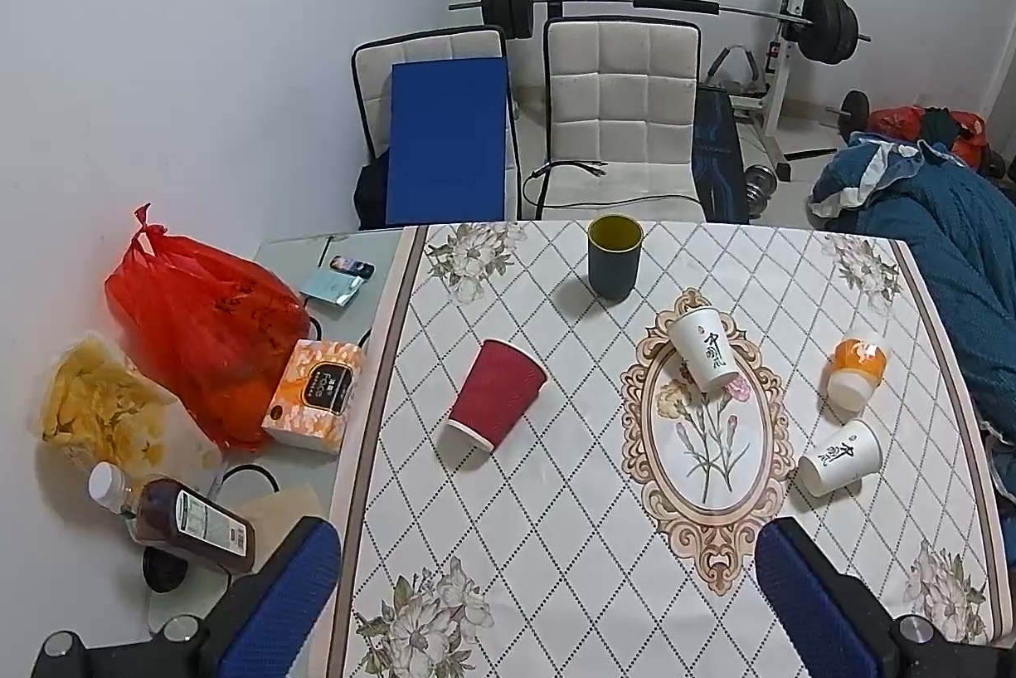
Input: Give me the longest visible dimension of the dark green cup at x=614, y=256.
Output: 11.9 cm.
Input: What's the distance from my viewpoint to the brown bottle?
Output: 42.8 cm.
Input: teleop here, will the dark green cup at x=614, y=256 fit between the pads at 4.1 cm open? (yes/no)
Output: No.
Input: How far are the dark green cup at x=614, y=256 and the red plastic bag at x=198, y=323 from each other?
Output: 52.2 cm.
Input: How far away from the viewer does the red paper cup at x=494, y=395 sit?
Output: 56.4 cm.
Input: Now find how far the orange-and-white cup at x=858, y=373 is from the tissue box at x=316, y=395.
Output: 66.9 cm.
